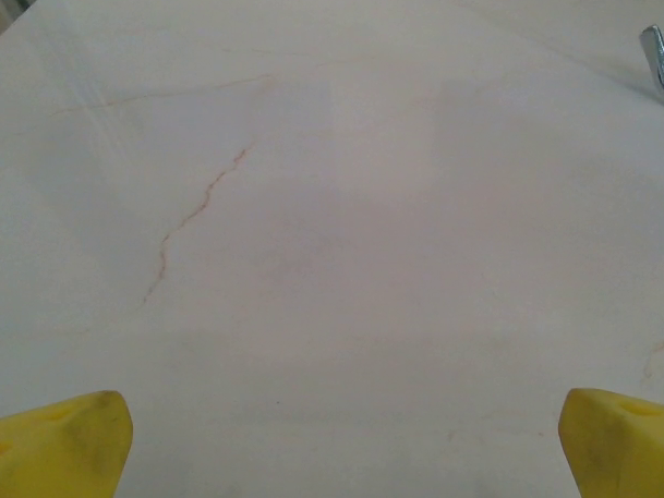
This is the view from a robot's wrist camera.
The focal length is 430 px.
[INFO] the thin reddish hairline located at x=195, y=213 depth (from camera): 20 cm.
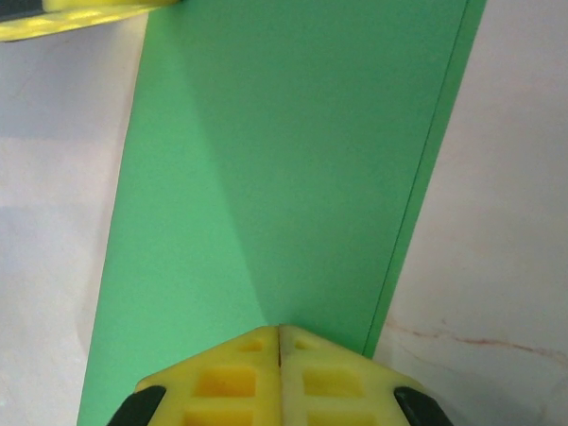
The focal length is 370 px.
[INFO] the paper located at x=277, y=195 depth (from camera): 9 cm.
